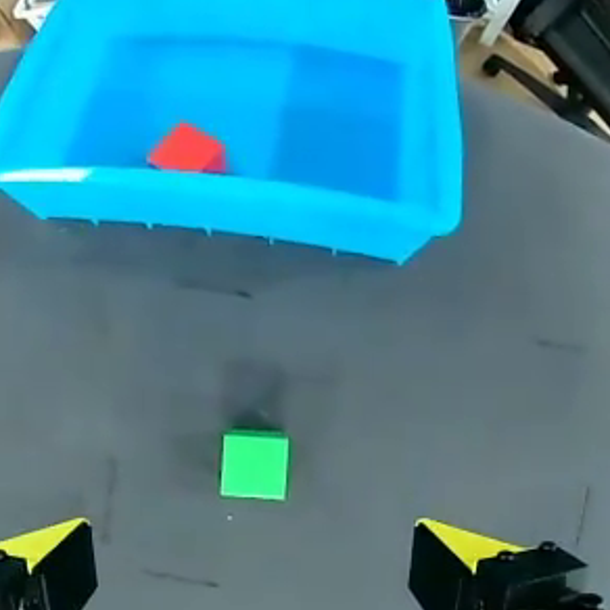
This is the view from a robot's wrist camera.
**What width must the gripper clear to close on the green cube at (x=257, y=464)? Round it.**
3 centimeters.

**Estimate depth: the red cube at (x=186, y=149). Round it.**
20 centimeters.

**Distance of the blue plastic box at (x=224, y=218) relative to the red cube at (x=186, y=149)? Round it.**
4 centimeters.

